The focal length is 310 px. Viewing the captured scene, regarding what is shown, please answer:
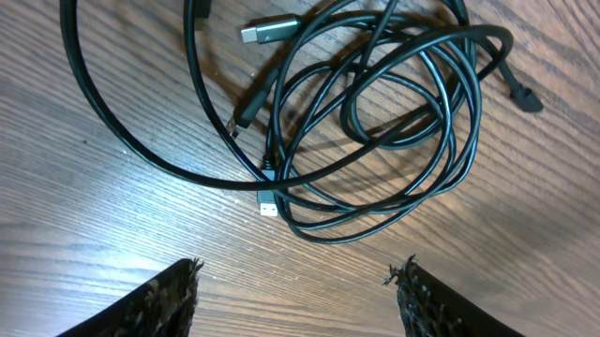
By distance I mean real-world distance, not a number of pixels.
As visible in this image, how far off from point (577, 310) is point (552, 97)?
1.083 ft

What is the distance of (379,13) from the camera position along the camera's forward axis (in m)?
0.16

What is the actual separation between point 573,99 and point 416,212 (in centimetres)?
13.1

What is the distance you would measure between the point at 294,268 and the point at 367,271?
6.8cm

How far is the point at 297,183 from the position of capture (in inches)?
6.55

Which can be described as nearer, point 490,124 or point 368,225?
point 490,124

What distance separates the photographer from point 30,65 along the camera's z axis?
150mm

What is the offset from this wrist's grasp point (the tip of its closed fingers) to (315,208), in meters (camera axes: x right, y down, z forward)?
(0.011, -0.008, 0.109)

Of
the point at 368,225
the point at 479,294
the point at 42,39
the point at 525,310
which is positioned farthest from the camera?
the point at 525,310

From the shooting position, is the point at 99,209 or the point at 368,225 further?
the point at 368,225

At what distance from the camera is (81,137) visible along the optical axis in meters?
0.17

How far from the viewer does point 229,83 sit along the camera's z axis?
169 mm

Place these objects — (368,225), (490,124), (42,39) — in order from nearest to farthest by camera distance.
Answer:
(42,39)
(490,124)
(368,225)

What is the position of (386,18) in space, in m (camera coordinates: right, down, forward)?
(0.042, -0.074, 0.147)

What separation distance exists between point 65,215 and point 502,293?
410 mm

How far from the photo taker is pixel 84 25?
0.14 metres

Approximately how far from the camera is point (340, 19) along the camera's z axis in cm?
15.5

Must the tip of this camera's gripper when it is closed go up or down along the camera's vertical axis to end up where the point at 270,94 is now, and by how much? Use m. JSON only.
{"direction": "up", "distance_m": 0.077}

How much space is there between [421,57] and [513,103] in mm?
86

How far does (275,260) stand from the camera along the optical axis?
248 mm

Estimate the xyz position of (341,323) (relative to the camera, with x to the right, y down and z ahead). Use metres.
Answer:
(0.042, 0.159, 0.311)

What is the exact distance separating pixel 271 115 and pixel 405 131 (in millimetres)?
90

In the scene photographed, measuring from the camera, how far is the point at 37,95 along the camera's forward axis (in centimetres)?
15.7

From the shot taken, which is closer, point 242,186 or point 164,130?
point 242,186

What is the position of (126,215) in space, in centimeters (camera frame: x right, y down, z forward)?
(-11.8, 3.2, 20.4)

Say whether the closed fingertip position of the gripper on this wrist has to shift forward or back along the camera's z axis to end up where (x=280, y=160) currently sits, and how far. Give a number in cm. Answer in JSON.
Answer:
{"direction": "forward", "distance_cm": 9.1}

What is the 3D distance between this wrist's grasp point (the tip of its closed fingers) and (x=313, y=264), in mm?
169
